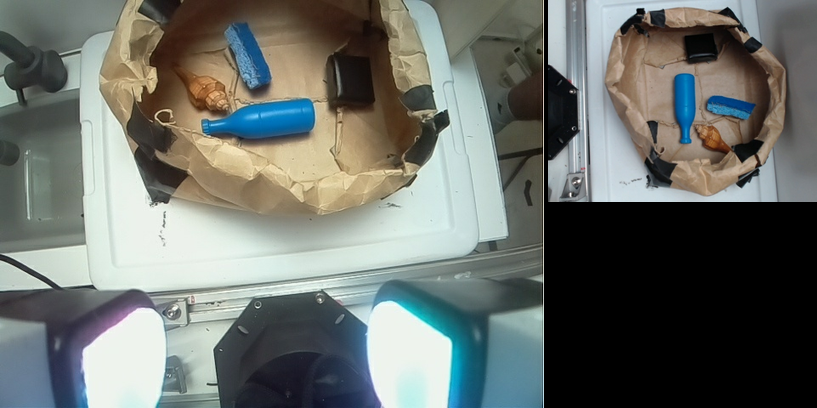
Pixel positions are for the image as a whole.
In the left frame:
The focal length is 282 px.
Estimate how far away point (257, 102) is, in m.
0.299
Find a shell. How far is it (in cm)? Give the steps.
Position in the image: (204, 89)
Edges: (195, 106), (205, 75)
Apparent size = √((205 - 195)² + (106 - 75)²) = 33 px
Real size ≈ 3.2 cm
Depth = focal length · real size / apparent size = 282 · 3.2 / 33 = 27.3 cm
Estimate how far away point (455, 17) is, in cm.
26.3
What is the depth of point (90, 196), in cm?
29.9
